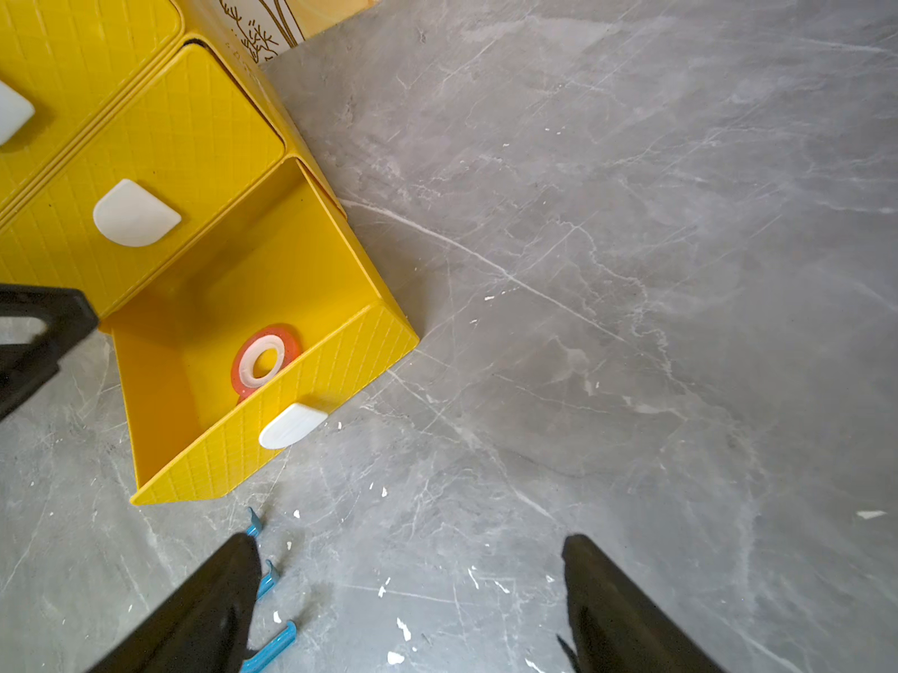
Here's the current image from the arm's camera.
Measured sideways from the fingers, the position of the yellow plastic drawer at [190, 141] is 4.8 inches to the left.
Relative to the jaws, the side-to-side position of the red tape roll is 3.8 inches to the left.
The forward distance from the fingertips along the gripper's pointing direction to the yellow plastic drawer at [190, 141] is 6.9 inches.
The TCP must translate sideways to align with the bottom drawer at [280, 264], by 4.2 inches to the left.
Only counting the approach direction, the bottom drawer at [280, 264] is forward of the fingertip plane by 9.8 inches.
In the wrist camera image, pointing straight at the yellow plastic drawer at [190, 141] requires the gripper to move up.
